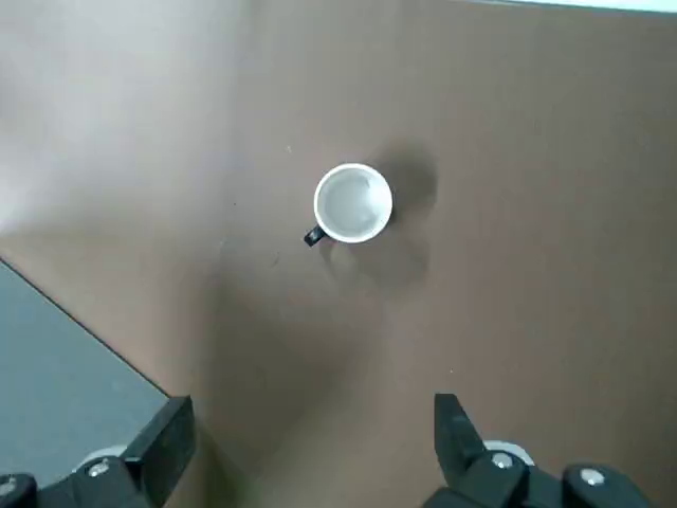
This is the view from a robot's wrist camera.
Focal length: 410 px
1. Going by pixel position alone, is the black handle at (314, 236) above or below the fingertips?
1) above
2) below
1) above
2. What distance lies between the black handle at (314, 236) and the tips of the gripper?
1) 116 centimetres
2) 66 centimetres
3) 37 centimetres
3) 37 centimetres
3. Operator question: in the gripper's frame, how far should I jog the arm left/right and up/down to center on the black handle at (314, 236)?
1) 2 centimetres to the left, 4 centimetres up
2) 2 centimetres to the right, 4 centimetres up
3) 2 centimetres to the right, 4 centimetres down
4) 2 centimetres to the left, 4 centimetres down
1) 2 centimetres to the left, 4 centimetres up
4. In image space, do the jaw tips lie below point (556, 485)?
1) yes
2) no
2) no
